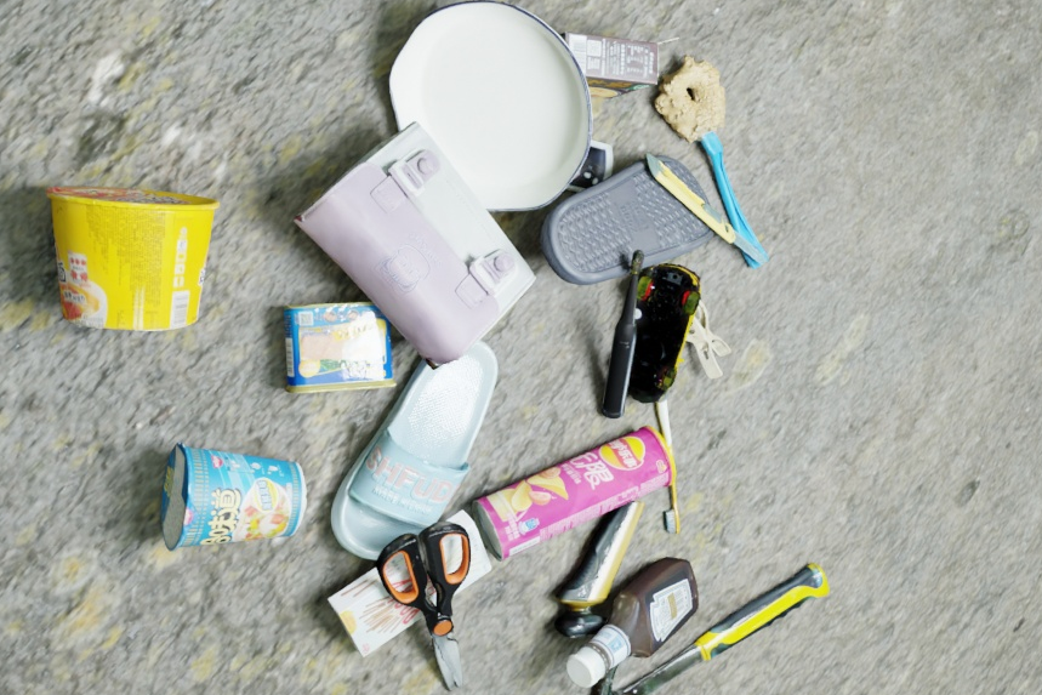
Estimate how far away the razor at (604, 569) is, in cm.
121.4
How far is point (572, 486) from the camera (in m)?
1.15
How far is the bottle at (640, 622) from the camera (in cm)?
119.3
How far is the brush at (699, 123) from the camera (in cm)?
125.7
